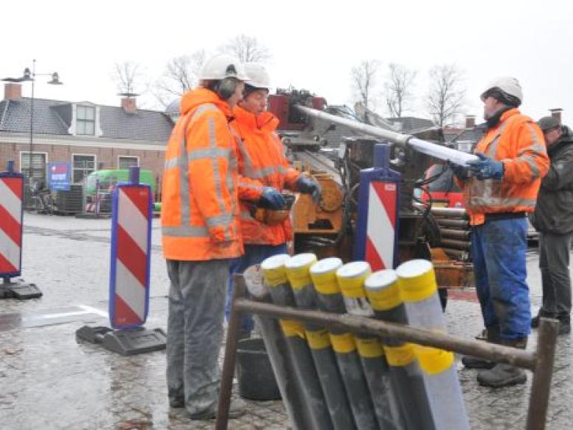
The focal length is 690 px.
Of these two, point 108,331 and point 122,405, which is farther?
point 108,331

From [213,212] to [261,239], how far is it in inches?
46.0

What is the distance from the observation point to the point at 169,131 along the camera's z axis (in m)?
47.0

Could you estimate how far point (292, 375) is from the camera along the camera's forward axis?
9.15 feet

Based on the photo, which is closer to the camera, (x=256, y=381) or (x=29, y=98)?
(x=256, y=381)

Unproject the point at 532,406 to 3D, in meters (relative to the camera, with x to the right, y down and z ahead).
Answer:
(0.75, 0.58, 2.11)

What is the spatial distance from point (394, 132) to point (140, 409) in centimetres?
346

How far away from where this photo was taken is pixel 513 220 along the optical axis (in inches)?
194

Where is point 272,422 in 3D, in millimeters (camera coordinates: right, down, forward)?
(-83, 1207, 4020)

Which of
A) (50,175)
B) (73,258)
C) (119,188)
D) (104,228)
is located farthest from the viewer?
(50,175)

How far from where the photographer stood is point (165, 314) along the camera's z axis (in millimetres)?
7330

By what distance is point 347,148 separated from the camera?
20.5 feet

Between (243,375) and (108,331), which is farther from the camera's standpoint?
(108,331)

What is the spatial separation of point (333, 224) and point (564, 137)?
235 centimetres

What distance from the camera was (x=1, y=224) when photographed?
25.8 feet

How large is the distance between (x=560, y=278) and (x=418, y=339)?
475 cm

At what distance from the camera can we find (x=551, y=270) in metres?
6.47

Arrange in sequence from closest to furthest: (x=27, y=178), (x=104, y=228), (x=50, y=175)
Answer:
1. (x=104, y=228)
2. (x=50, y=175)
3. (x=27, y=178)

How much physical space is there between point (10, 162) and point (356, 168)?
421cm

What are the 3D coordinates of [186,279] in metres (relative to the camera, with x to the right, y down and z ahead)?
(-0.58, 0.38, 4.01)

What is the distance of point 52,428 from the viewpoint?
3930 mm

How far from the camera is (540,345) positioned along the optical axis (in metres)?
2.09

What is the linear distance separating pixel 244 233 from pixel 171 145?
107cm
